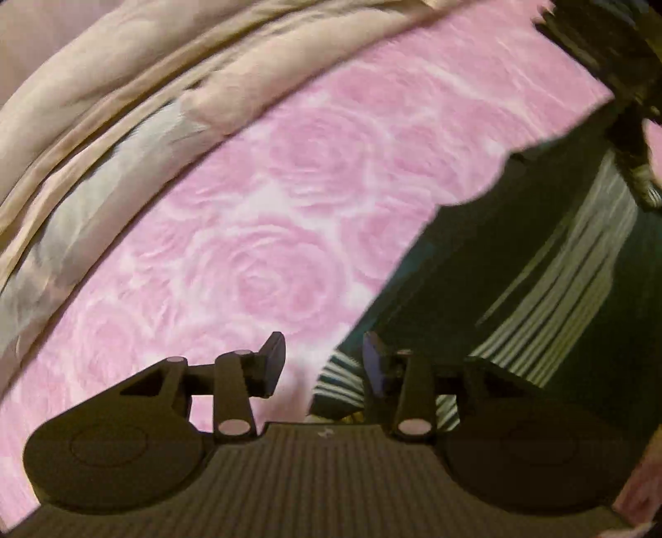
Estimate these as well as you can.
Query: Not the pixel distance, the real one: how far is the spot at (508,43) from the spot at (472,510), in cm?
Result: Close to 60.9 centimetres.
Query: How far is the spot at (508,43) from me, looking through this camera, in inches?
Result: Estimated at 14.1 inches.
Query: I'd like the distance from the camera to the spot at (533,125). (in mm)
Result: It's 290 millimetres away.
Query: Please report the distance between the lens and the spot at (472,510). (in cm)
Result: Maybe 3.5 centimetres.
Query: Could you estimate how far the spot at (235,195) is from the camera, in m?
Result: Close to 0.290 metres.
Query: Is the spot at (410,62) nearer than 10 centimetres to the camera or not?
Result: No
